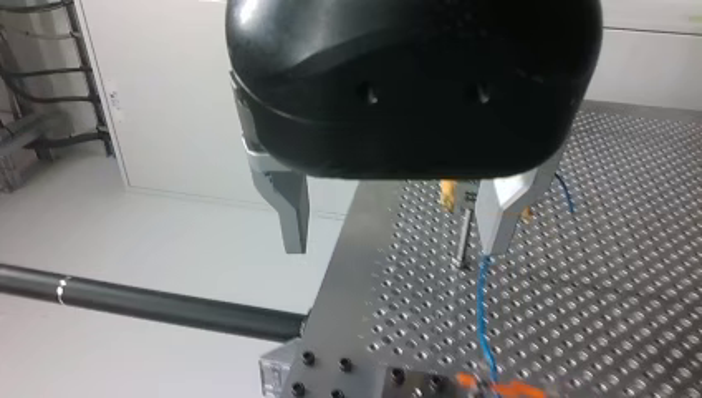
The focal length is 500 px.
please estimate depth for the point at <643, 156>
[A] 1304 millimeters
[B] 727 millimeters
[B] 727 millimeters
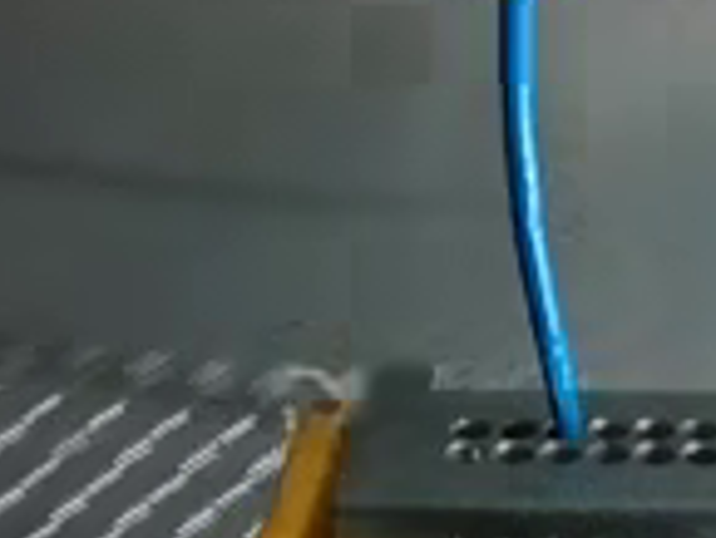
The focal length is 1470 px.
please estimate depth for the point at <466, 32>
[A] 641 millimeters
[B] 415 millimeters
[B] 415 millimeters
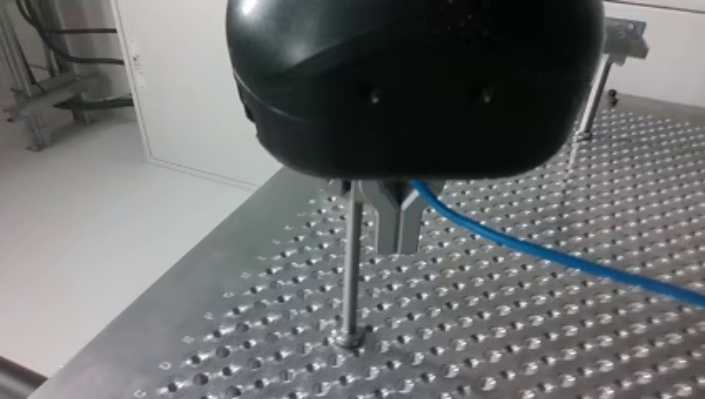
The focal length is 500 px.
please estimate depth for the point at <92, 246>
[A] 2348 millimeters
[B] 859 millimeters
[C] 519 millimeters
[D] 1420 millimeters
[D] 1420 millimeters
